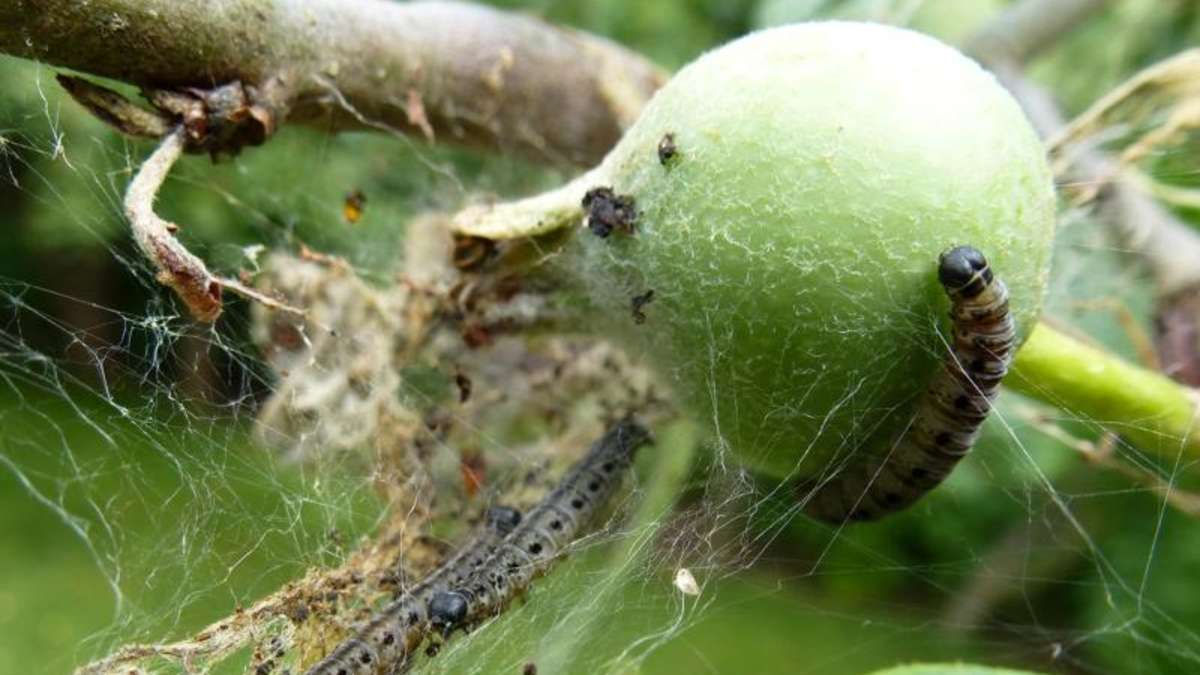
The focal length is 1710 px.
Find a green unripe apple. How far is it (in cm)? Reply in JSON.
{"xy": [811, 231], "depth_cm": 9.6}
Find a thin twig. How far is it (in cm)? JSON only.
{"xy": [170, 246], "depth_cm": 9.5}
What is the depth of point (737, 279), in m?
0.098
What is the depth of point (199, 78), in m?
0.106
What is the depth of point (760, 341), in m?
0.099
